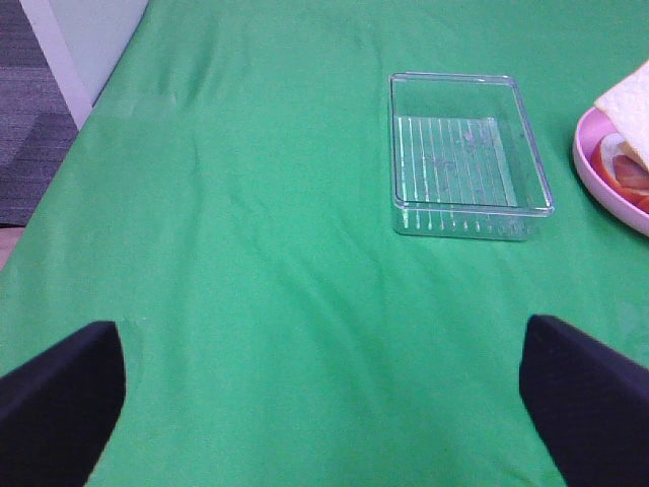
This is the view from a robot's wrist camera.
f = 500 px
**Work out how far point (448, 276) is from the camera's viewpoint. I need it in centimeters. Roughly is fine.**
43 centimeters

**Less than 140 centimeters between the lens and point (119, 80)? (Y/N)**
Y

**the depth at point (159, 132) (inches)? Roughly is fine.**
21 inches

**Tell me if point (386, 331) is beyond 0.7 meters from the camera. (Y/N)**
N

